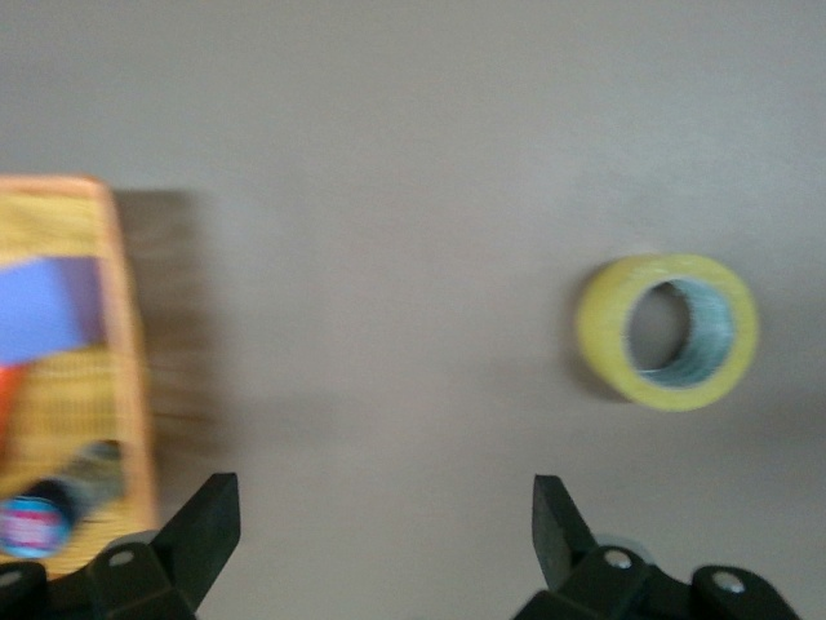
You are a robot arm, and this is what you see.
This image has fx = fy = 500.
1. Where does the tape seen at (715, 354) lie vertically with respect to the gripper's line of approach, according to the wrist camera? Roughly is fine.
16 millimetres up in the tool frame.
2. The tape: left or right of the hand?
Right, that's it.
3. Along the direction of approach, how far does the purple block lie ahead of the tips? Roughly is fine.
About 158 millimetres.
4. How far does the arm still need to advance before the fingertips are even with the tape? Roughly is fine.
It's 204 millimetres.
5. Give the two-axis move, ignoring depth, that centers the gripper on the purple block. Roughly is fine.
Move the gripper 225 millimetres left and 61 millimetres up.
